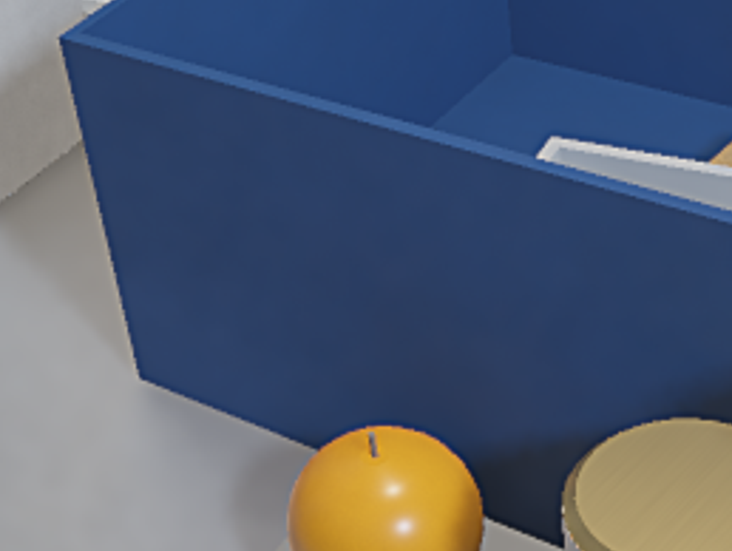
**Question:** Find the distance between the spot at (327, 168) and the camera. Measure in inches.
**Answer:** roughly 27 inches

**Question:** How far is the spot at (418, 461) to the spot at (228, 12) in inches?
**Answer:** roughly 9 inches

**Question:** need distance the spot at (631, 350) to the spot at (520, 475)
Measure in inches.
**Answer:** roughly 4 inches

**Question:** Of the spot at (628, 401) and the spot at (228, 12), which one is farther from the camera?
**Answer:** the spot at (228, 12)

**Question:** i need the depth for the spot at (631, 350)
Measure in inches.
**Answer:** roughly 26 inches

